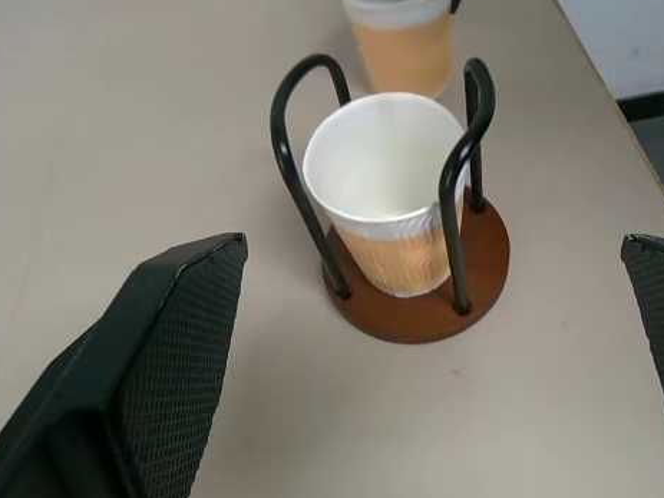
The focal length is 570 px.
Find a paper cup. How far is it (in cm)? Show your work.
Pixel: (400, 26)
Opposite edges: (350, 18), (448, 20)
Span in the image = sqrt((448 - 350)^2 + (20 - 18)^2) = 98 px
Actual span ≈ 6.1 cm
Depth = focal length * actual span / span in the image = 570 * 6.1 / 98 = 35.5 cm
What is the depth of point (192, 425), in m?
0.08
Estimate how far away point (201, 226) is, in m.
0.36
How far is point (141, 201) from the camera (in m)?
0.38
